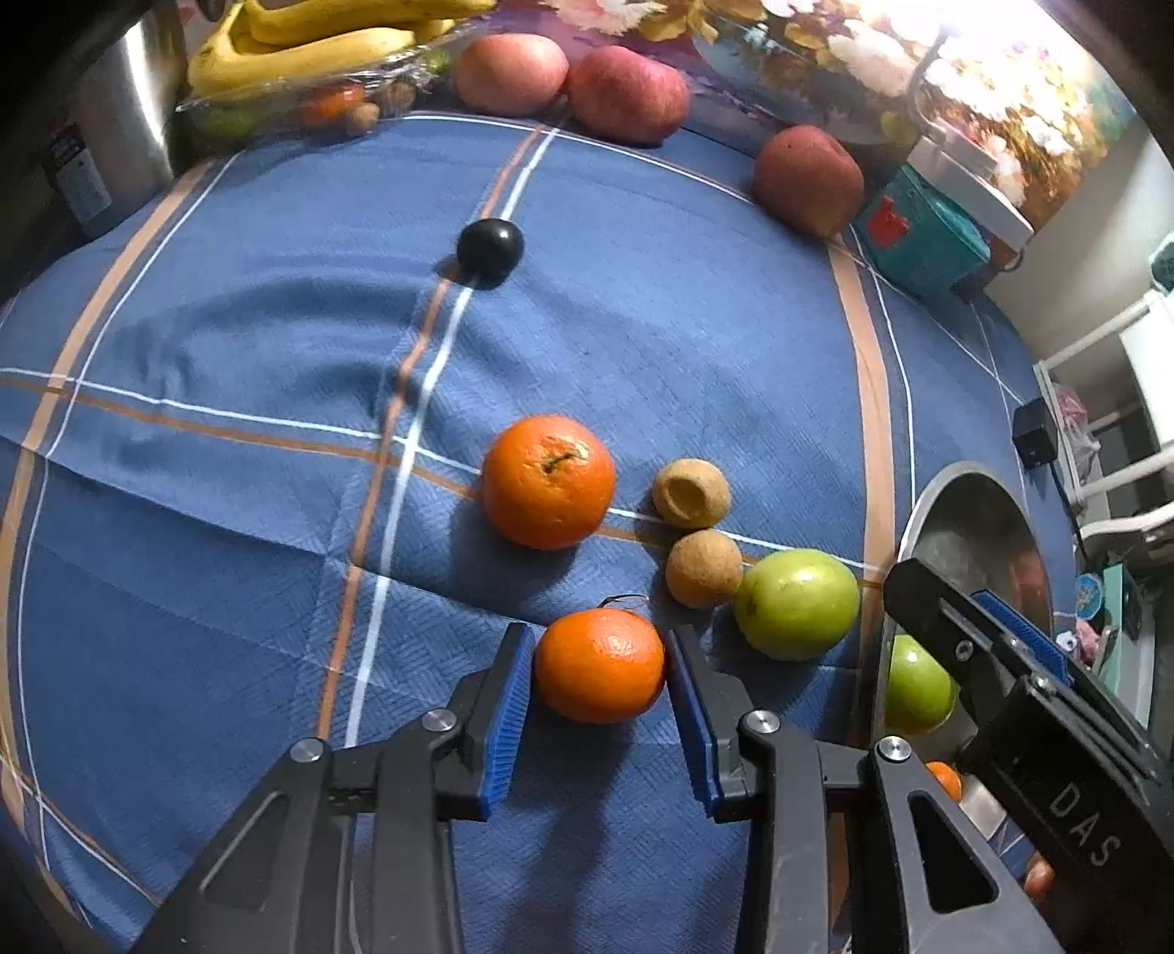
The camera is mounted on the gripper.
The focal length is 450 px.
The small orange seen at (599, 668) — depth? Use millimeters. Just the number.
108
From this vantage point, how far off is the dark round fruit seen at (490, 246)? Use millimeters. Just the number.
150
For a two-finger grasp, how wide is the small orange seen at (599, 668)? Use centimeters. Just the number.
3.7
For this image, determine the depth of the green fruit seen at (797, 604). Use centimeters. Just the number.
13.0
